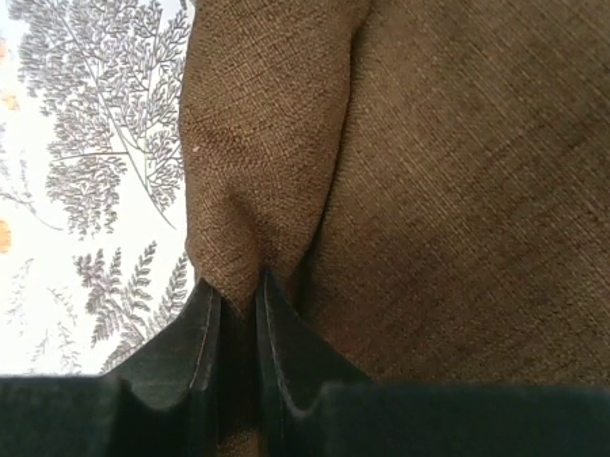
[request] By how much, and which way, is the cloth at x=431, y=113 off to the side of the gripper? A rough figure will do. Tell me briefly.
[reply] For the cloth at x=431, y=113: 5 cm to the right.
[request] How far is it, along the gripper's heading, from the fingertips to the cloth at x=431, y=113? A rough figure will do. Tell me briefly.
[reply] About 2 cm, forward only.
